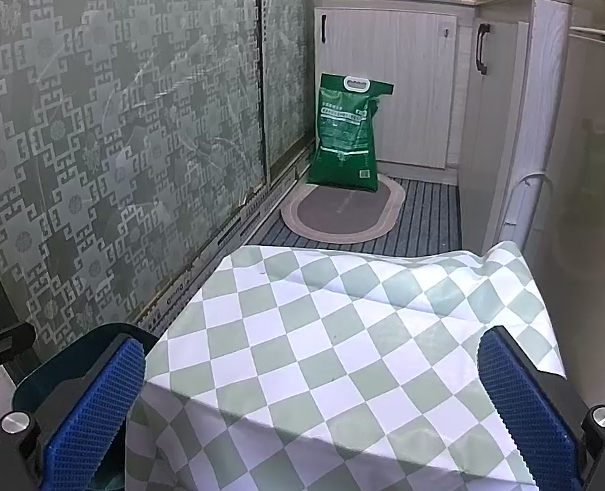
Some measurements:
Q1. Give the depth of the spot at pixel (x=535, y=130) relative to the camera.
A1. 58.1 cm.

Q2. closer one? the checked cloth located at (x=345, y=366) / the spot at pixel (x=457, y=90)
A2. The checked cloth located at (x=345, y=366).

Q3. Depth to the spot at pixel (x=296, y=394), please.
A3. 25.1 cm.

